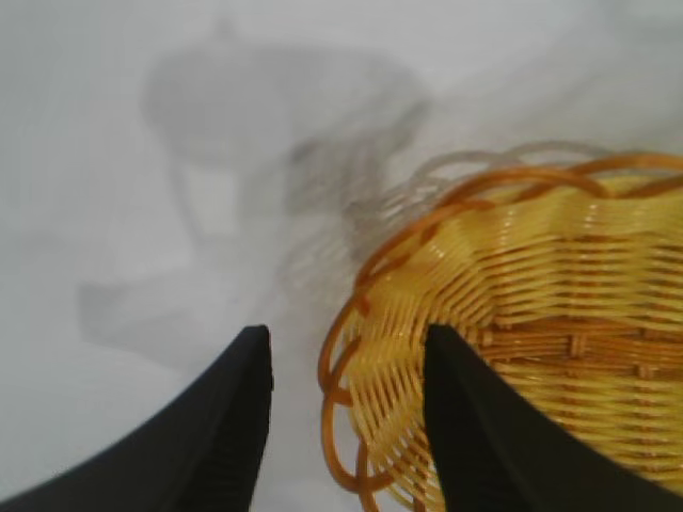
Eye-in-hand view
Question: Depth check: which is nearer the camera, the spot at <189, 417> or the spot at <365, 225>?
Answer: spot at <189, 417>

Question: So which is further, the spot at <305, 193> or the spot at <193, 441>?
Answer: spot at <305, 193>

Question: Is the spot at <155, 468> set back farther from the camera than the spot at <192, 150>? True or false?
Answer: False

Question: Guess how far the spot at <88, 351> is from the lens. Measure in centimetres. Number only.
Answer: 20.4

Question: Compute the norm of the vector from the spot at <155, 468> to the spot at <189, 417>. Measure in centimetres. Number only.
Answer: 1.4

